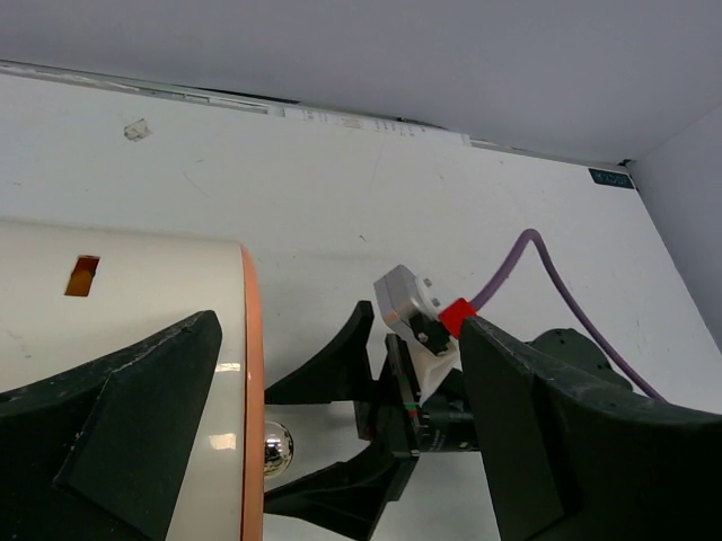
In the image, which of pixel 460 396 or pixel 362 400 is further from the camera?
pixel 362 400

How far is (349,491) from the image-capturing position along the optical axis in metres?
0.277

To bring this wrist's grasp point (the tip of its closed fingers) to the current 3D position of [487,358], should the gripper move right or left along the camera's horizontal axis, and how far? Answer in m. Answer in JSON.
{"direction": "right", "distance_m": 0.042}

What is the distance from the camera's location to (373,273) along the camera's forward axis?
0.499 m

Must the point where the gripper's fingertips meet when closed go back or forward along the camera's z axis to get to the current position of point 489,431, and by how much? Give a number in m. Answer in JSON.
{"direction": "back", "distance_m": 0.030}

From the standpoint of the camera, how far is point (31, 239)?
157 mm

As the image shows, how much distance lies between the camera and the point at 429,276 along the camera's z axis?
0.527 metres

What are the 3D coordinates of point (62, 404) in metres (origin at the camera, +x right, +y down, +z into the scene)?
(-0.048, 0.022, 0.073)

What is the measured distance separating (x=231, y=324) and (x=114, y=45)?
0.457 m

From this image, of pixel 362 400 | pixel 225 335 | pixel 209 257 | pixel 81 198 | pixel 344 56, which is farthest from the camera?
pixel 344 56

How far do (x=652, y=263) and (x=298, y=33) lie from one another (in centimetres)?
65.1

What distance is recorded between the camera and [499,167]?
673 mm

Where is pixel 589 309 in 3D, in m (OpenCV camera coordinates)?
(0.330, 0.048, 0.612)

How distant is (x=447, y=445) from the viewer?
0.311 m

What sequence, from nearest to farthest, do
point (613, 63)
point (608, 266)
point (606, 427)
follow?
point (606, 427)
point (613, 63)
point (608, 266)

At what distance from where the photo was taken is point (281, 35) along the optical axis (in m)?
0.495

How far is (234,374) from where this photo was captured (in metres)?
0.148

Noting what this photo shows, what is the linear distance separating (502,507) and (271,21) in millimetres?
512

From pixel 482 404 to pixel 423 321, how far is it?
0.426ft

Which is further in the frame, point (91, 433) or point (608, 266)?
point (608, 266)

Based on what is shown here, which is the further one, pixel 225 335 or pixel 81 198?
pixel 81 198

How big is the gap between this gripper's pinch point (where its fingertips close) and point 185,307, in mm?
54

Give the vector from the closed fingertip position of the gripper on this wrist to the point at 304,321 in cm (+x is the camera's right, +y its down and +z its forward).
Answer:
(-4.3, 3.0, 29.1)

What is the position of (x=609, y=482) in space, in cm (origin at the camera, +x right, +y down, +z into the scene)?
(3.8, 3.0, 6.4)

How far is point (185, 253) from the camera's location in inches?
6.98

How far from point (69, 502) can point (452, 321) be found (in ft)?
0.674

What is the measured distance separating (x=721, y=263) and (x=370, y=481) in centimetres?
78.3
